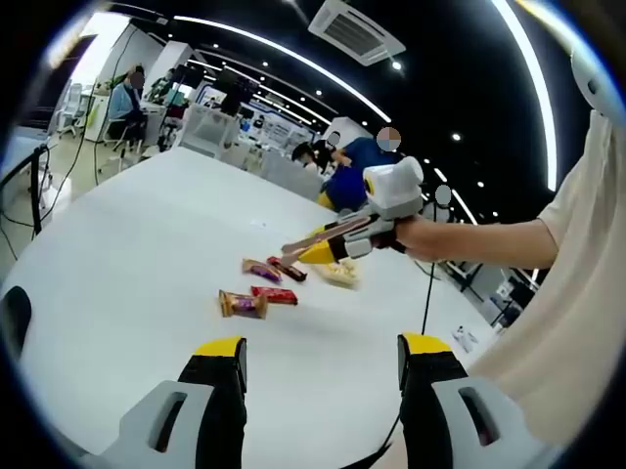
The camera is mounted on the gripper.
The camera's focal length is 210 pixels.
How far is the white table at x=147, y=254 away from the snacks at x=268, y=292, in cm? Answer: ~22.7 cm
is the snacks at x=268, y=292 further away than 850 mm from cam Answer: No.
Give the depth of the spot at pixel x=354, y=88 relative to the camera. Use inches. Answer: 121.5 in.
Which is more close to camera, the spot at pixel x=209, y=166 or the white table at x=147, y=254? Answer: The white table at x=147, y=254 is nearer the lens.
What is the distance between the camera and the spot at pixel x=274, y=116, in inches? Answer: 204.5 in.
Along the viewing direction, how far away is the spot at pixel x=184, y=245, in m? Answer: Approximately 0.333 m.
